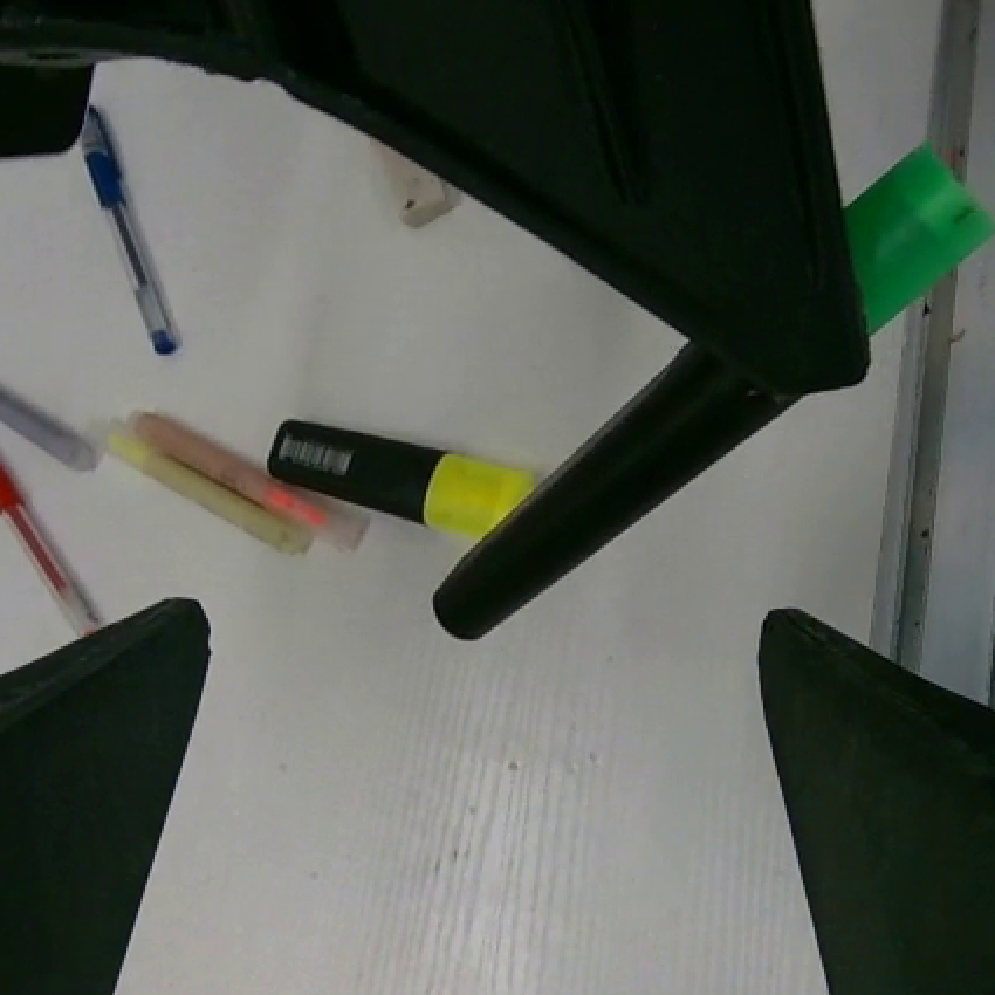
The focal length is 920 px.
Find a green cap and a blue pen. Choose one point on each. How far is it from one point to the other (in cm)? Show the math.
Green cap: at (918, 223), depth ≈ 11.1 cm
Blue pen: at (101, 155), depth ≈ 41.8 cm
Difference in the image plane ≈ 27.2 cm
Depth difference = 41.8 - 11.1 = 30.7 cm
Total distance = √(difference in the image plane² + depth difference²) = √(27.2² + 30.7²) = 41.0 cm
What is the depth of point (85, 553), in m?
0.382
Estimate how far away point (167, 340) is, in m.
0.385
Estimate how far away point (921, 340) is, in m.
0.294
